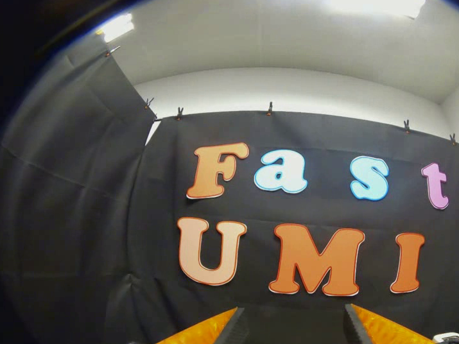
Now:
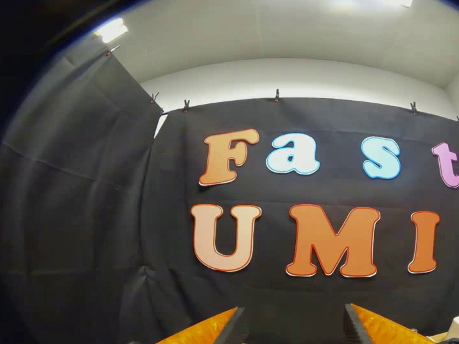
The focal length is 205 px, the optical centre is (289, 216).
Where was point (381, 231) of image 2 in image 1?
[364, 252]
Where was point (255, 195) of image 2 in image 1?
[241, 211]
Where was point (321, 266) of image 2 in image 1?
[303, 284]
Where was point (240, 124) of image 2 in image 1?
[231, 137]
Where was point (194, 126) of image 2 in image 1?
[186, 136]
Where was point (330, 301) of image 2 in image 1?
[312, 316]
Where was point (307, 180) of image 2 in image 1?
[293, 198]
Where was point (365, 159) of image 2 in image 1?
[353, 179]
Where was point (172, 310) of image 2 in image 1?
[156, 318]
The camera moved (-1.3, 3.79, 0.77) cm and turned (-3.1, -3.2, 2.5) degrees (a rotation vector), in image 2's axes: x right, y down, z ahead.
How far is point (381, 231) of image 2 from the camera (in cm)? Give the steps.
Same point in image 1: (364, 252)
Lens distortion: too large to triangulate
Estimated depth: about 76.8 cm
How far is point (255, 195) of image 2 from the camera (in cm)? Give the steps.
Same point in image 1: (241, 211)
Lens distortion: small
Corrected for the turn = (241, 211) rotated by (3.1, 3.2, -2.5) degrees = (252, 202)
Parallax in y = 202 - 195 = 7 px, too small to triangulate
Estimated depth: about 83.6 cm
